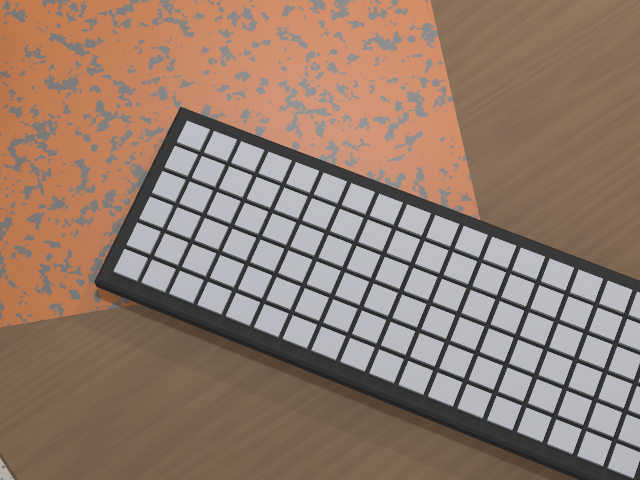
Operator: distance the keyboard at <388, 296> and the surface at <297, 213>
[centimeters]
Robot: Roughly 7.9 cm in a straight line.
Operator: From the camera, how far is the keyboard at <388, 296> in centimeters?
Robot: Approximately 96.9 cm.
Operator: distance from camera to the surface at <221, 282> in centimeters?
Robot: It's about 97.4 cm away.
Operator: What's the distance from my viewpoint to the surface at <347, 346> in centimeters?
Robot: I'd estimate 95.8 cm.
